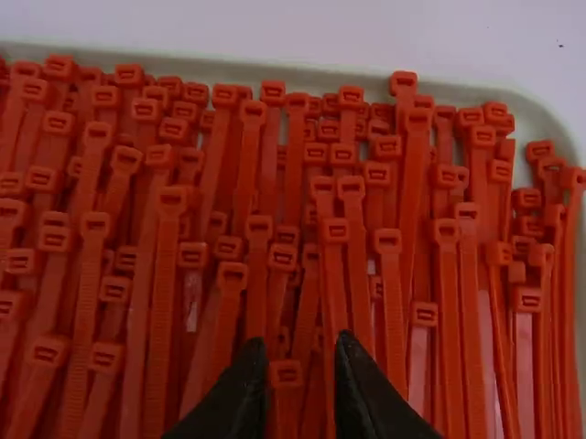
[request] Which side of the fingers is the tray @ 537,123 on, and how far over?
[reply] Lining my fingers up with the tray @ 537,123 takes a sideways move of 0.096m to the right.
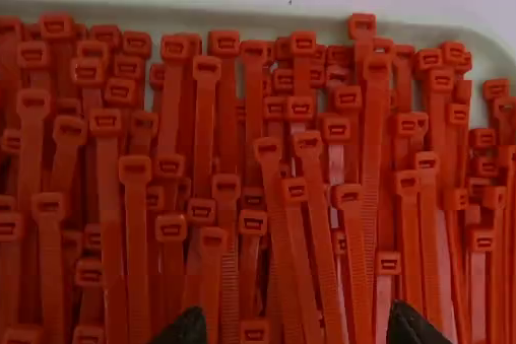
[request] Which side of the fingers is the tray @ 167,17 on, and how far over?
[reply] Lining my fingers up with the tray @ 167,17 takes a sideways move of 0.045m to the left.
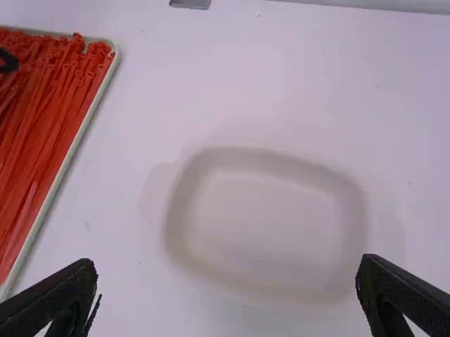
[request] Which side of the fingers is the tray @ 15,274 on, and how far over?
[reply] Lining my fingers up with the tray @ 15,274 takes a sideways move of 0.220m to the left.
